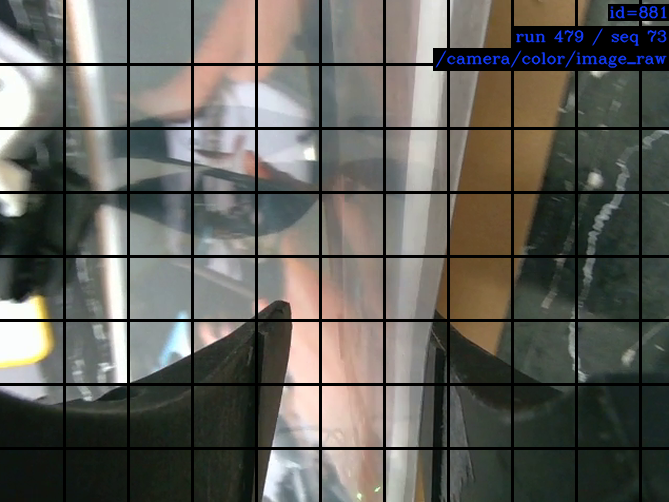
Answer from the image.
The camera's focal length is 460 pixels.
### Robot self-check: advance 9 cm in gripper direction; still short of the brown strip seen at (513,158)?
No

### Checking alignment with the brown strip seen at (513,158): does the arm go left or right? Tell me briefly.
Right!

